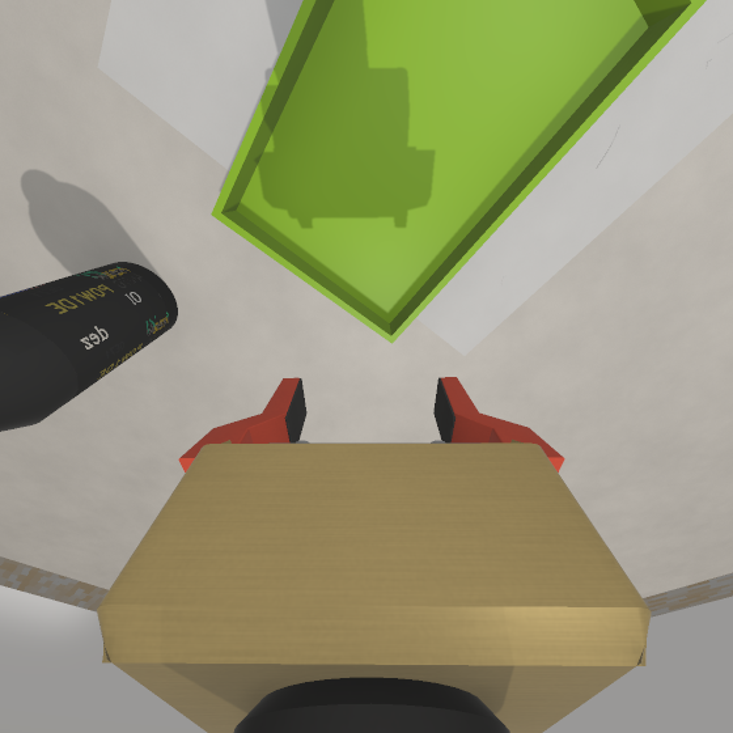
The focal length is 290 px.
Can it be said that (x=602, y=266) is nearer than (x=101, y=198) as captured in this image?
No

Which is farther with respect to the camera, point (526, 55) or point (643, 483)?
point (643, 483)

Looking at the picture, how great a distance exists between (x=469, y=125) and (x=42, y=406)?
11.90 inches

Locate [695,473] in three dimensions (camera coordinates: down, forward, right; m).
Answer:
(0.136, 0.373, 0.421)

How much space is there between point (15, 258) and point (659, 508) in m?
0.780

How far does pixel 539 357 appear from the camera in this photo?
0.937 feet

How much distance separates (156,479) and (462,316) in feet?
1.425

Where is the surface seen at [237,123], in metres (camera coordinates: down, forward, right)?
(-0.160, 0.193, -0.085)

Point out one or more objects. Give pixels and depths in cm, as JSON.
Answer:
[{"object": "bottle", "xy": [75, 335], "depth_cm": 17.1}, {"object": "tray", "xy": [423, 134], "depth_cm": 19.2}]

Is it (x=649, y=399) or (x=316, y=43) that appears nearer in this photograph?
(x=316, y=43)

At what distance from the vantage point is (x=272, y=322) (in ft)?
0.881

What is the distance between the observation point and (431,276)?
239mm

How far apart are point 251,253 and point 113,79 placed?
122 mm

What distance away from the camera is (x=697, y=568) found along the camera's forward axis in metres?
0.503

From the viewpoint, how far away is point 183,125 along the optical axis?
0.634 feet

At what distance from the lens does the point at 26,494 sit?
16.03 inches

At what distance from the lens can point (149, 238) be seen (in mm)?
232

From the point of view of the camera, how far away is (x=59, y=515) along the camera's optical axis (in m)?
0.433
